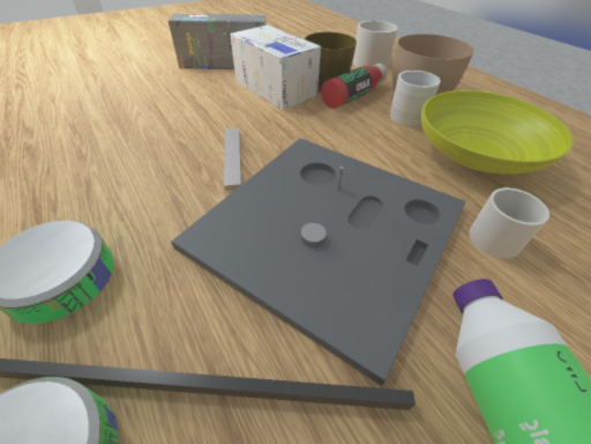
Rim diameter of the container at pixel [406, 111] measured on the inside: 5.1 centimeters
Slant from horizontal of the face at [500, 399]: 67°
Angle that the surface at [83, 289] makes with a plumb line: 0°
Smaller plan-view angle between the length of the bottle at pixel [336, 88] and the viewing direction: 45°
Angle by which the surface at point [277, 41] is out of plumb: 90°
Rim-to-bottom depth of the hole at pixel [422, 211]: 1.0 centimeters
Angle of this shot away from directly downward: 43°
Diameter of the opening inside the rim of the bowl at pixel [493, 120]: 16.2 centimeters
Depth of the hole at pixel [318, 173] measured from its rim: 0.9 centimeters
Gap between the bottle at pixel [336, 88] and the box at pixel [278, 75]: 1.9 centimeters
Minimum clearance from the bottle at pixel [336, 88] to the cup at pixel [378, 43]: 5.5 centimeters
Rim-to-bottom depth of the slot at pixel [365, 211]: 0.6 centimeters
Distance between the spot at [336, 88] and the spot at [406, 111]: 10.8 centimeters
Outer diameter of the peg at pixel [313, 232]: 2.3 centimeters
